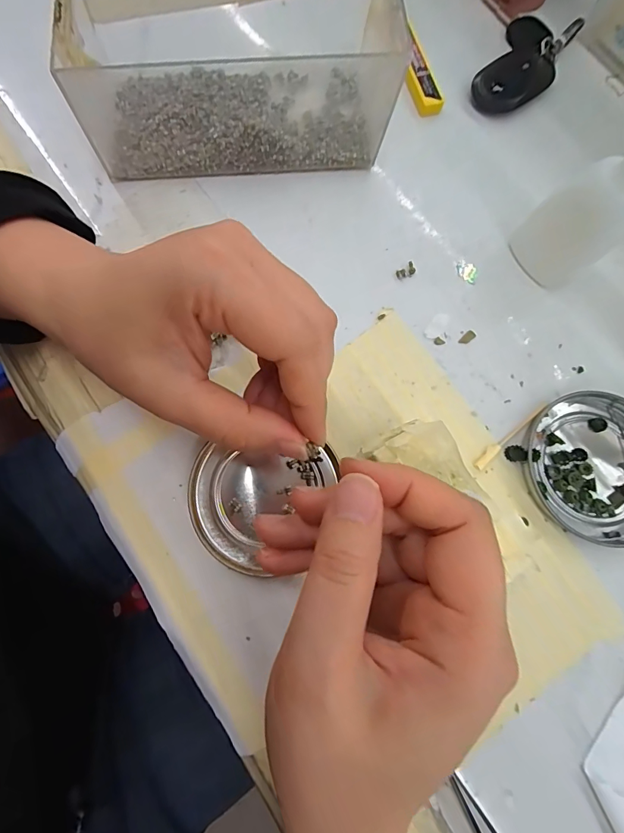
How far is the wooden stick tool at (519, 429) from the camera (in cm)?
22.1
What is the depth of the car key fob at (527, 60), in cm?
28.3
